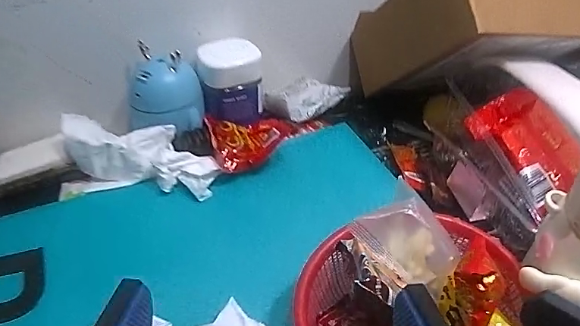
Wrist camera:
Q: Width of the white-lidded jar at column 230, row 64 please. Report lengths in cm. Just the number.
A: 6.8
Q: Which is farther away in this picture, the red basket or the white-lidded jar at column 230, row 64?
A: white-lidded jar
